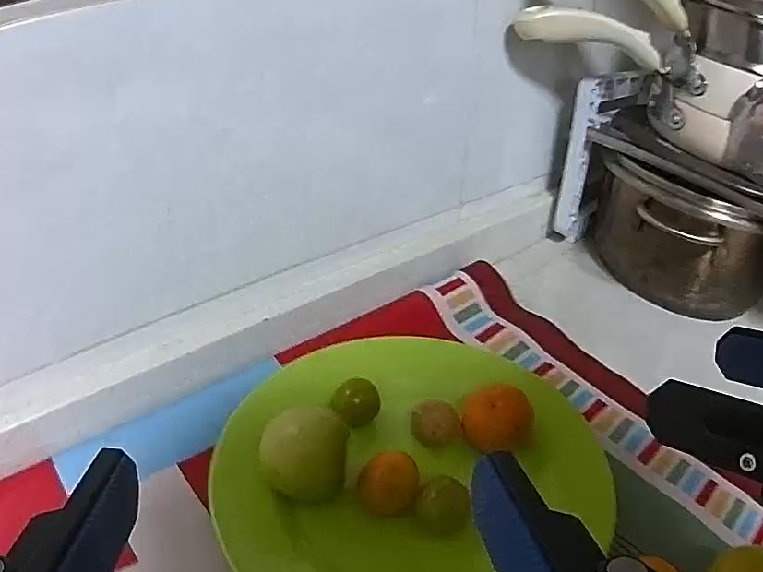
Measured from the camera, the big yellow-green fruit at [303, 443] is 27.4 centimetres away.
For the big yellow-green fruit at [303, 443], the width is 4.4 centimetres.
